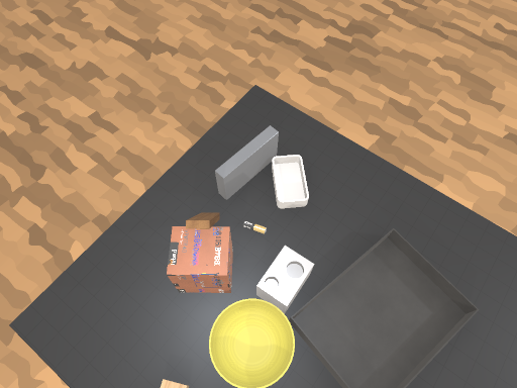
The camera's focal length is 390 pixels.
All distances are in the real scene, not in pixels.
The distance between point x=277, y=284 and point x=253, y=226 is 5.8 inches.
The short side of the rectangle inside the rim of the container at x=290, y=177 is 2.4 inches.
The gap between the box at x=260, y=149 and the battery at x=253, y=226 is 2.7 inches.
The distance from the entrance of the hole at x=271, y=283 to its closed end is 0.7 inches.
